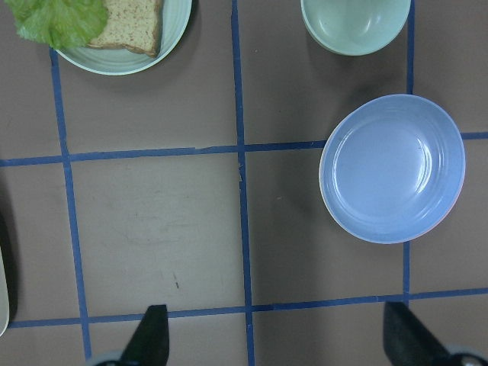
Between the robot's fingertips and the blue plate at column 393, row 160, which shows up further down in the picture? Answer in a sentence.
In the picture, the robot's fingertips appear further down.
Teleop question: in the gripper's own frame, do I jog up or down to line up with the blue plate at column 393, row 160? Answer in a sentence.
For pointing at the blue plate at column 393, row 160, the required vertical shift in the tool frame is up.
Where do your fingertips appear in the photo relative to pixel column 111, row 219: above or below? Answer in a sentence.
The fingertips appear below pixel column 111, row 219 in the photo.
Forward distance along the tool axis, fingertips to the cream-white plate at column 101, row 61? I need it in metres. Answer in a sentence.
Measured along the approach axis, the fingertips are short of the cream-white plate at column 101, row 61 by 0.328 m.
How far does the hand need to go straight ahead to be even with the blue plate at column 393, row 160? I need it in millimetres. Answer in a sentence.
Projected onto the approach axis, the distance from the fingertips to the blue plate at column 393, row 160 comes to 358 mm.
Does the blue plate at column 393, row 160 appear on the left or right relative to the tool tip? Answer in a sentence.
Measured against the claw, the blue plate at column 393, row 160 lies right.
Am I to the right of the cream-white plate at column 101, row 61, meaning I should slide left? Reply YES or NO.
YES.
